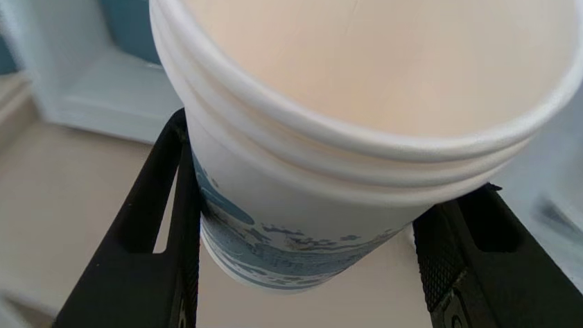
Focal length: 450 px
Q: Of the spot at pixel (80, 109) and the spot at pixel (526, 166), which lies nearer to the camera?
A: The spot at pixel (526, 166).
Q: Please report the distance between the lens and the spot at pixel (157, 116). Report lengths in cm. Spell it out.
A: Thirty-nine centimetres.
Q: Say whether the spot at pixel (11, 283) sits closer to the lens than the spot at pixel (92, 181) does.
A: Yes.
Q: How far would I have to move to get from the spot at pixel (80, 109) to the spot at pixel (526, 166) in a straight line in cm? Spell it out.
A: Thirty-six centimetres.
